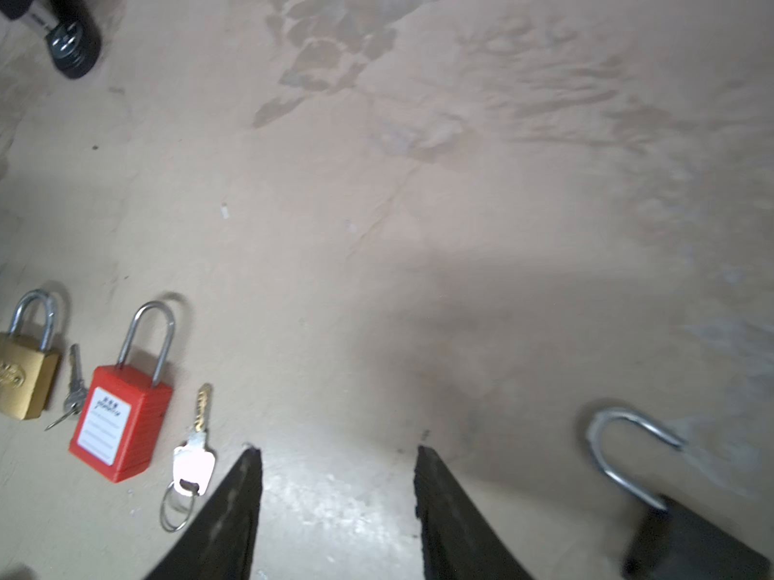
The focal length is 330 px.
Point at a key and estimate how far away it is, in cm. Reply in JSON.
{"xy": [194, 460], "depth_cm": 17.6}
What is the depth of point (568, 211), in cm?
14.3
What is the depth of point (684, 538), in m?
0.109
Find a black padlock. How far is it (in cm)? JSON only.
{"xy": [680, 548], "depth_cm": 10.9}
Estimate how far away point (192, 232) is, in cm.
19.9
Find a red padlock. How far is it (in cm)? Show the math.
Position in the image: (126, 405)
Edge pixels: (92, 377), (169, 402)
Span in pixels = sqrt((169 - 92)^2 + (402 - 377)^2) = 81 px
True span ≈ 4.2 cm
Distance = focal length * true span / span in pixels = 330 * 4.2 / 81 = 17.1 cm
